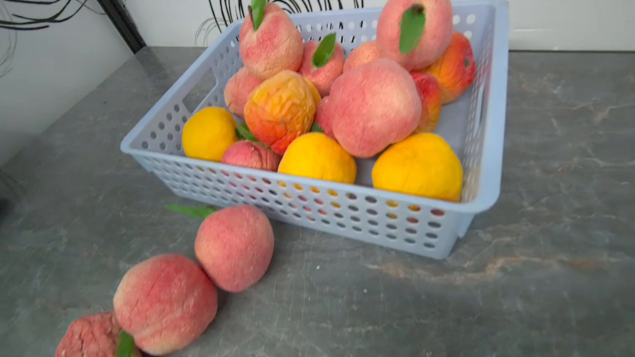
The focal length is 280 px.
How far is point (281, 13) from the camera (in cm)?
29.8
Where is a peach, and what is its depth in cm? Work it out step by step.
Location: (166, 295)
Edges: (135, 265), (195, 339)
Apparent span = √((195 − 135)² + (339 − 265)²) = 95 px
True span ≈ 7.0 cm
Distance = focal length × true span / apparent span = 280 × 7.0 / 95 = 20.6 cm
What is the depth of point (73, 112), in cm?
55.7
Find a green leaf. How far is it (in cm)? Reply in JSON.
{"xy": [411, 24], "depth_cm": 23.1}
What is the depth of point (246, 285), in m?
0.239
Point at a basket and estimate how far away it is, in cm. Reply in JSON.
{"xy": [414, 224], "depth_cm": 20.3}
